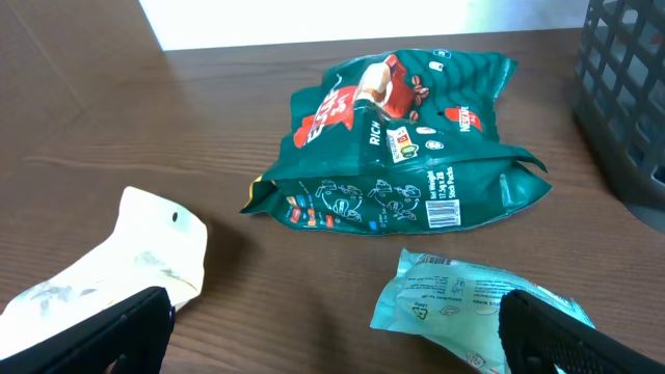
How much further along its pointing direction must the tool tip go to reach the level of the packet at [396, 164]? Roughly 14.4 centimetres.
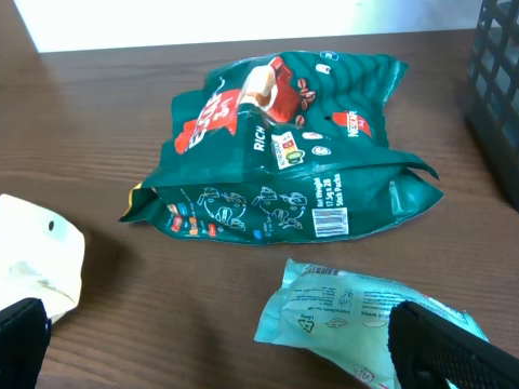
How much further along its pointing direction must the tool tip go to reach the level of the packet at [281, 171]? Roughly 14.4 centimetres.
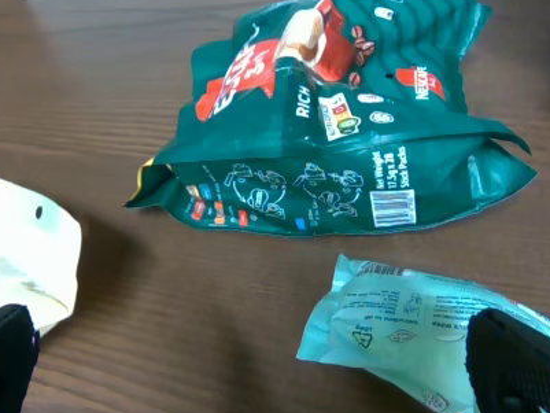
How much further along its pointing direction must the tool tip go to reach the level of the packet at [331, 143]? Roughly 14.4 centimetres.
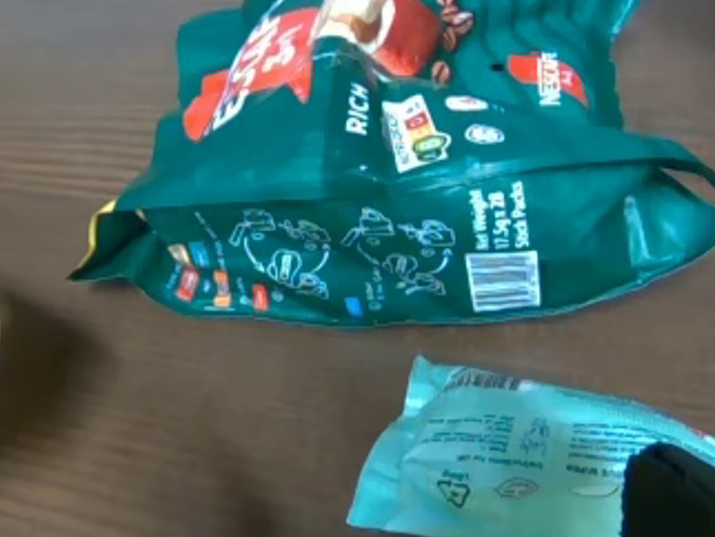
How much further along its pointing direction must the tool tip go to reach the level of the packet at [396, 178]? Roughly 14.4 centimetres.
